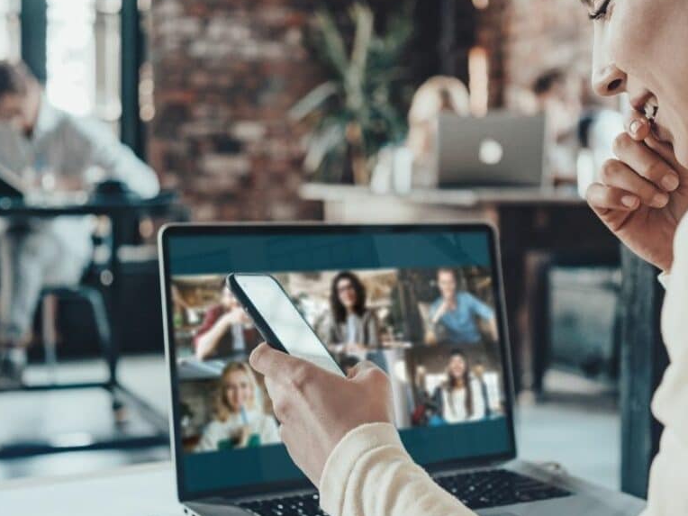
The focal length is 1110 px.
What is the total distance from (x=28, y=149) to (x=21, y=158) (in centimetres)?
5

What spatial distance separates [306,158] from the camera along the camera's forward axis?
6.60 meters

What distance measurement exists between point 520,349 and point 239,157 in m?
2.66

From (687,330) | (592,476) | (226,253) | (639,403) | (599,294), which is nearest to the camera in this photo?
(687,330)

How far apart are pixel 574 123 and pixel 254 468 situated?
4.87 metres

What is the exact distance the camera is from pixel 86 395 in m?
4.90

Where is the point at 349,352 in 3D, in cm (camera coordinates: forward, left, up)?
(112, -1, -10)

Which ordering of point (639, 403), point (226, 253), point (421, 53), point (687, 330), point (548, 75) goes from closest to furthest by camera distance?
point (687, 330) < point (226, 253) < point (639, 403) < point (548, 75) < point (421, 53)

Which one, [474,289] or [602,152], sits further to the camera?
[602,152]

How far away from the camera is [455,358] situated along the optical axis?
118 cm

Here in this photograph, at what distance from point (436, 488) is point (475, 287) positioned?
1.89ft

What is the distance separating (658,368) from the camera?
1433 mm

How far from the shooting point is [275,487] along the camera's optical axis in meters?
1.07

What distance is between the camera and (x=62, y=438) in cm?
370

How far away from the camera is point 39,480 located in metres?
1.13

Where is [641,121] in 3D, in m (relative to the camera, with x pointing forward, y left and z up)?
(0.98, -0.27, 0.12)

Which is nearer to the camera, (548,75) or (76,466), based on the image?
(76,466)

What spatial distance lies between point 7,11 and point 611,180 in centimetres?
544

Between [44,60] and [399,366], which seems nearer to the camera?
[399,366]

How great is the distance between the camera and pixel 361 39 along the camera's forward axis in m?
6.52

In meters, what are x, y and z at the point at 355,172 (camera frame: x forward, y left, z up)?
(6.78, -0.07, 0.52)

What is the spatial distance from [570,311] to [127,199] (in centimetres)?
205

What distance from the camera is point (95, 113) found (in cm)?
617
